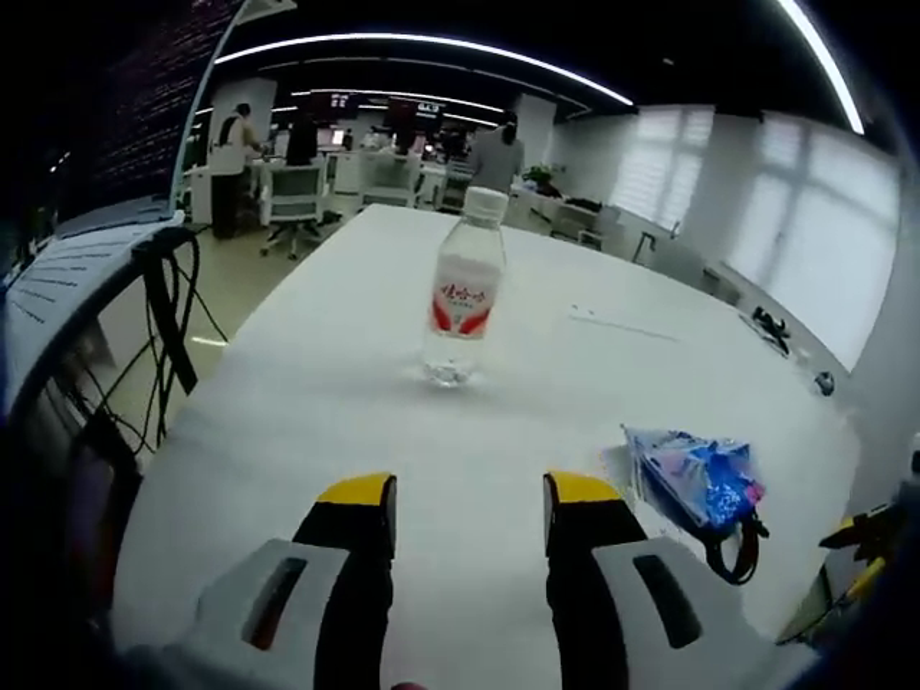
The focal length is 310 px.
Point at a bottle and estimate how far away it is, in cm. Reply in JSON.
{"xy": [470, 255], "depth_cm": 21.8}
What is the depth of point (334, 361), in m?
0.291
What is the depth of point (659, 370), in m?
0.418
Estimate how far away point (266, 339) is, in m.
0.289
